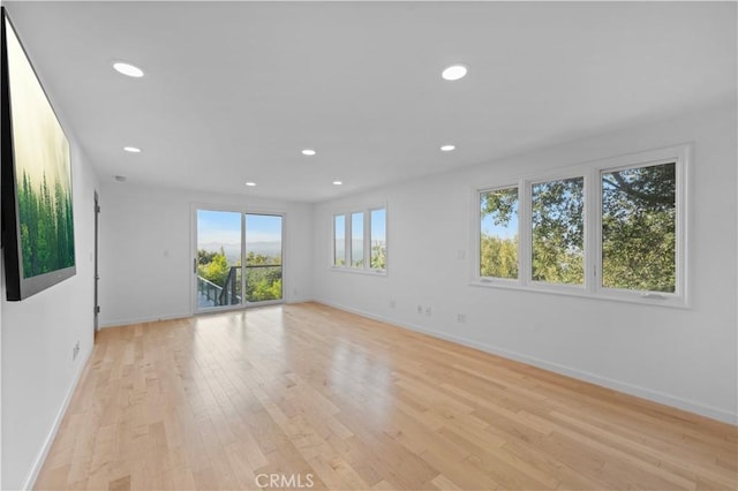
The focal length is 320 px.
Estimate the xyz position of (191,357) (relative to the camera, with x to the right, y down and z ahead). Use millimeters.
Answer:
(-2115, 1343, 3785)

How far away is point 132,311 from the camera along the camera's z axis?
5516mm

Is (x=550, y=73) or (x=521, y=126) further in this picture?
(x=521, y=126)

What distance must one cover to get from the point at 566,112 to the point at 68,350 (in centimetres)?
472

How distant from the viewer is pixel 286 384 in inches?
120

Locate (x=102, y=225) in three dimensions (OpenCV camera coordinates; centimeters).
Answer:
(-442, -33, 525)

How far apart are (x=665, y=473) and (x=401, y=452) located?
1.59 meters

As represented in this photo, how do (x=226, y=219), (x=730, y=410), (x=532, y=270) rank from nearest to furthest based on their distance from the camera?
(x=730, y=410) → (x=532, y=270) → (x=226, y=219)

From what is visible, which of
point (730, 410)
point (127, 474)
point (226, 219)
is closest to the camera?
point (127, 474)

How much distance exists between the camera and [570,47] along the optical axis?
1.76 metres

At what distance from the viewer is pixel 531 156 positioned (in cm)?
369

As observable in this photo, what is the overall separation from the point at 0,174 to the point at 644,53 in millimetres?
3239

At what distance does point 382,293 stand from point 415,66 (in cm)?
430

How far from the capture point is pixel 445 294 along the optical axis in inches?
181

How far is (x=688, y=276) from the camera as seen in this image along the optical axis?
265 centimetres

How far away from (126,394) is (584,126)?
4.81m

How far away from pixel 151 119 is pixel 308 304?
513 centimetres

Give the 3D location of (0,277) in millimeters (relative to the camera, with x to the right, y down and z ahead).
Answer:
(-1615, 139, 1389)

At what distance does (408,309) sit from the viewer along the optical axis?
5.20 m

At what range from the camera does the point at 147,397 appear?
2.79 metres

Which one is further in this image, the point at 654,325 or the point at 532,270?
the point at 532,270

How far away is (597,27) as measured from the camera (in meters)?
1.61

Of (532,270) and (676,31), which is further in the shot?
(532,270)
